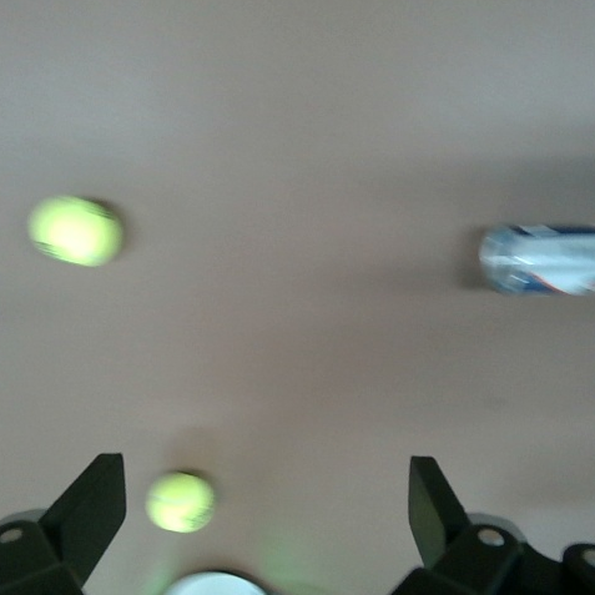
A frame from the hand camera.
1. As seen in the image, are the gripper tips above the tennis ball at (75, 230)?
no
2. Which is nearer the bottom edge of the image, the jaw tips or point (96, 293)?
the jaw tips
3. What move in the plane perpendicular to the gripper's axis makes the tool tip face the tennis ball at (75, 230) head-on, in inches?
8.1 to the left, then 4.1 up
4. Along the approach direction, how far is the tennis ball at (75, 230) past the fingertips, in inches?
12.3
